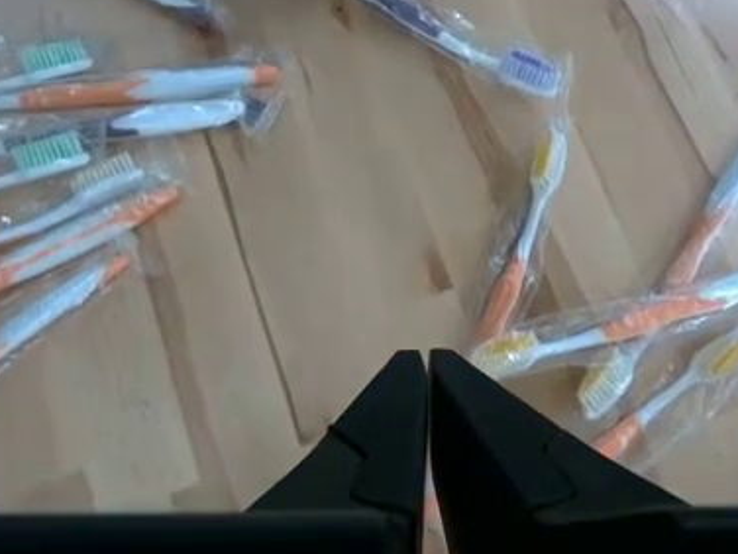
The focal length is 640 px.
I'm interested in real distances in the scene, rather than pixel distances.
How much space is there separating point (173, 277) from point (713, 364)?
0.799ft

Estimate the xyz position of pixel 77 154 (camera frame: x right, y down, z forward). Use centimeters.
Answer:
(-13.1, -5.5, 28.9)

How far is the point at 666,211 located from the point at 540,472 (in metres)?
0.28

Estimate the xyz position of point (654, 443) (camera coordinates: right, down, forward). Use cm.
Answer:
(12.5, 7.3, 27.9)

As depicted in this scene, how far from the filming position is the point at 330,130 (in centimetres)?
31.0

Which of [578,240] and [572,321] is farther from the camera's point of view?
[578,240]

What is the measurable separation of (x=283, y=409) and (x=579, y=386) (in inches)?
5.10

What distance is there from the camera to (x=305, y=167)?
305 millimetres

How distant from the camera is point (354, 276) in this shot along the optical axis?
294 millimetres

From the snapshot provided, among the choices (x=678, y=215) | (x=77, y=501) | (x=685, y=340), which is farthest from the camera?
(x=678, y=215)

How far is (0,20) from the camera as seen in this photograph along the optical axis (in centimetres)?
31.3

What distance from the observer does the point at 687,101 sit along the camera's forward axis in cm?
32.5

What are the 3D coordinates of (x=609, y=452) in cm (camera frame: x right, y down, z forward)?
(10.3, 7.6, 27.4)

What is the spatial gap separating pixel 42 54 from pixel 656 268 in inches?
12.25

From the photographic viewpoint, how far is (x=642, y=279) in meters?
0.30

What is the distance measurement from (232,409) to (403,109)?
16.3 cm

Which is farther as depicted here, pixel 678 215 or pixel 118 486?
pixel 678 215

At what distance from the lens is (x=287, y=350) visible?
284mm

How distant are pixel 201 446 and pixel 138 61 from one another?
0.19 m

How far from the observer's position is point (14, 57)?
1.009ft

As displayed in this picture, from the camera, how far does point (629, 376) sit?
27.7cm

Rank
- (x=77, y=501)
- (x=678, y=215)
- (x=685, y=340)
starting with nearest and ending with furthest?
(x=77, y=501) < (x=685, y=340) < (x=678, y=215)

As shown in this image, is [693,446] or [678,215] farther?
[678,215]
